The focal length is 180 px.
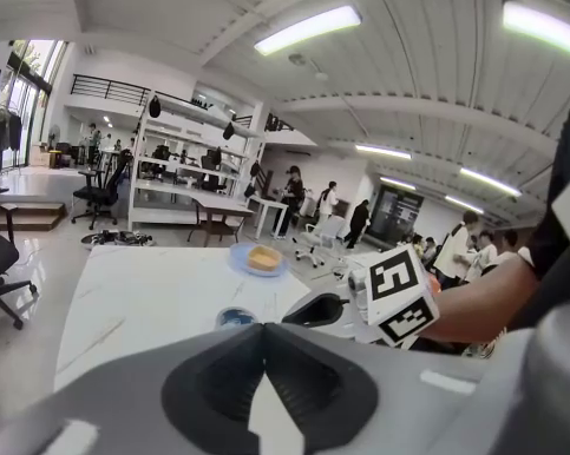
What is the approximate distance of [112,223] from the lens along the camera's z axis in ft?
6.054

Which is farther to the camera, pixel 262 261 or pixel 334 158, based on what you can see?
pixel 334 158

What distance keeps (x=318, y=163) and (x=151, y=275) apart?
19.245 feet

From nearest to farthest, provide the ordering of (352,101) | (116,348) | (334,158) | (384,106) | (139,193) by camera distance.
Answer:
1. (116,348)
2. (384,106)
3. (352,101)
4. (139,193)
5. (334,158)

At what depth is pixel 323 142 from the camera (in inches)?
196.19

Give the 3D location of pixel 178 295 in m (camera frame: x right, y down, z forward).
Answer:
(-0.264, 0.171, 0.378)

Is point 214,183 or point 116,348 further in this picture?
point 214,183

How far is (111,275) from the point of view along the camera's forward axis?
32.2 centimetres

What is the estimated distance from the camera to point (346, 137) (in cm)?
448.6

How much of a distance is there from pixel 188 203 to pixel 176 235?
1.220 m

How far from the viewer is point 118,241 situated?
1395mm

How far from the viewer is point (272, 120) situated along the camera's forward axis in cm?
600.8

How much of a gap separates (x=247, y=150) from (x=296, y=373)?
3734 mm

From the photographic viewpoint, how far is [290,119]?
3947mm

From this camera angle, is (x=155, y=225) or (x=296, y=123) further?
(x=296, y=123)

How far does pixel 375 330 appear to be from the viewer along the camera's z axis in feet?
0.513

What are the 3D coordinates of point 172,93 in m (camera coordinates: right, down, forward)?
(-4.446, -5.787, 5.620)

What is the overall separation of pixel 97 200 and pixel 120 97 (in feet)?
20.157

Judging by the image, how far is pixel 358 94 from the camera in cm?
249.7

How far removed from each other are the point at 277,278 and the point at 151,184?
2469 millimetres

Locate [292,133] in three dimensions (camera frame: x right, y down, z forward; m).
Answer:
(0.276, -2.914, 5.264)

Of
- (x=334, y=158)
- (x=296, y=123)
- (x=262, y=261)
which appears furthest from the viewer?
(x=334, y=158)

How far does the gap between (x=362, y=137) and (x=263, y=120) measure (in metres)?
2.457
